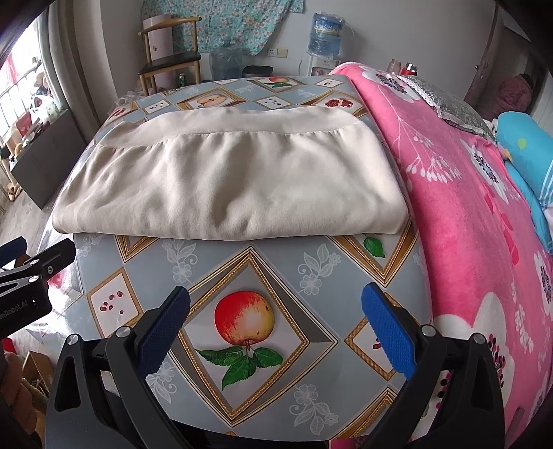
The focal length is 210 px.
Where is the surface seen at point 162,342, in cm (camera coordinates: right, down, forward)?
(-5.0, 5.1, 7.6)

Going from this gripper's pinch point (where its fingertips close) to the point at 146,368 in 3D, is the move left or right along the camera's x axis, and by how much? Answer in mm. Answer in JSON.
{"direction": "left", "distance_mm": 51}

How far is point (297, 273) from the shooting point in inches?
8.46

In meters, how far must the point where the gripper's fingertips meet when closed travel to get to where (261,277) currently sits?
0.08

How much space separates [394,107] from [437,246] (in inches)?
14.58

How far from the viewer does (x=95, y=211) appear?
0.617 feet

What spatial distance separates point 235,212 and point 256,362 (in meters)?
0.15

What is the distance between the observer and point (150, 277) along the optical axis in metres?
0.20

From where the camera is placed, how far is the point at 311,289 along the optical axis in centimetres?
20.6

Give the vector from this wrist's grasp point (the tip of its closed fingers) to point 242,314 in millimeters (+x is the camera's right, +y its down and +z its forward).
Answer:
(-31, 44, 59)

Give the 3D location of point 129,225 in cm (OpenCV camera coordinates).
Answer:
(-15.6, -0.4, 19.2)

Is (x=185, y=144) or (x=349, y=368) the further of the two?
(x=185, y=144)

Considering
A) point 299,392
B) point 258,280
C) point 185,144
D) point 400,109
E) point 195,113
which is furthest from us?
point 400,109

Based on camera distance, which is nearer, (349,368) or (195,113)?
(349,368)

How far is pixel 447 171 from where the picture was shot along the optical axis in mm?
295

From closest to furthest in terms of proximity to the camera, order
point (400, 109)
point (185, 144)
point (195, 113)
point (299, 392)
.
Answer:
point (299, 392)
point (185, 144)
point (195, 113)
point (400, 109)

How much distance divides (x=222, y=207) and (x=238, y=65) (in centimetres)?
174.8

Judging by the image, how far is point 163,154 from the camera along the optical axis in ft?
0.86

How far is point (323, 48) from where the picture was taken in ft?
3.89

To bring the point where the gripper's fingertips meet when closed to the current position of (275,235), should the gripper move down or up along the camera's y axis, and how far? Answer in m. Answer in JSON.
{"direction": "up", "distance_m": 0.030}

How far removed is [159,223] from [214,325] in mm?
114

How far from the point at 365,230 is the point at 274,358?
158mm

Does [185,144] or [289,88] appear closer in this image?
[185,144]

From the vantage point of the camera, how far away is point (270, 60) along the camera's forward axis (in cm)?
144.9

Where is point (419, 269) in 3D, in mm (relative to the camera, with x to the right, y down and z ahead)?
(172, 49, 207)

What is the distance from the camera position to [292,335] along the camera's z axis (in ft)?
0.59

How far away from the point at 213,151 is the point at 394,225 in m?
0.24
